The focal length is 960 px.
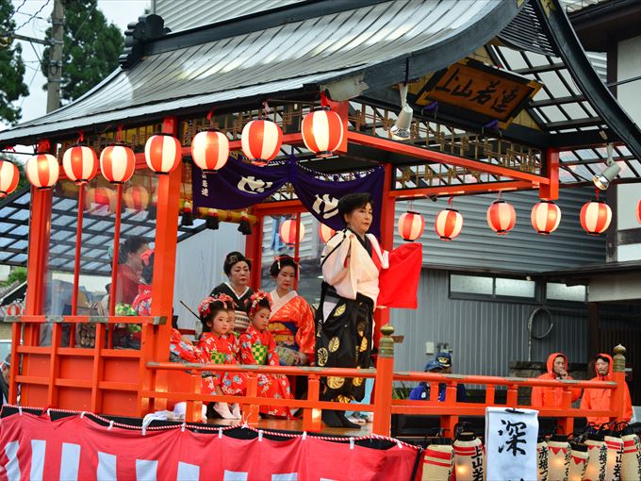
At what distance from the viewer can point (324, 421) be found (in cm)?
899

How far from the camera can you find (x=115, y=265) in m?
10.2

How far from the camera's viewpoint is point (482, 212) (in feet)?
69.4

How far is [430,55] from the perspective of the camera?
870 centimetres

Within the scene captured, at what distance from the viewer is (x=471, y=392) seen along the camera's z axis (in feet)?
64.1

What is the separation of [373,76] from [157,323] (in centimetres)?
323

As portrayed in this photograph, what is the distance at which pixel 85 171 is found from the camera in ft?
33.6

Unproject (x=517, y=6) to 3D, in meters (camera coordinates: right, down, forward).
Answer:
(1.95, -2.32, 9.55)

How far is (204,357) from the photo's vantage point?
32.6ft

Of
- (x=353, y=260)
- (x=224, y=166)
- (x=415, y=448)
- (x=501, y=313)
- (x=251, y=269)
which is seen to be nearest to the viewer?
(x=415, y=448)

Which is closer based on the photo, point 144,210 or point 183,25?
point 144,210

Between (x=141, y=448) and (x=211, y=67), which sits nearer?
(x=141, y=448)

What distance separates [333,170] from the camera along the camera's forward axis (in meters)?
12.4

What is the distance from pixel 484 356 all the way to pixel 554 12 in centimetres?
1179

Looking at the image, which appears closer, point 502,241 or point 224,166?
point 224,166

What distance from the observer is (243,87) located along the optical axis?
31.2 feet

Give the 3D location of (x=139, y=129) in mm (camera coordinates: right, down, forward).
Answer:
(-2026, -1237, 10736)

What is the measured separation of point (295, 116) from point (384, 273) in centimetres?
180

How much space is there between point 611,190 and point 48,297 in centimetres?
1179

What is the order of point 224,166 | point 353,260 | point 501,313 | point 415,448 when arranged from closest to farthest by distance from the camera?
point 415,448 < point 353,260 < point 224,166 < point 501,313

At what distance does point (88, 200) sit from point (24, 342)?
1.85 meters

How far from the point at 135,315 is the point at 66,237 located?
5.83ft

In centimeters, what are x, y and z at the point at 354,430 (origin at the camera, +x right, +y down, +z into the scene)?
(30, 166, 842)
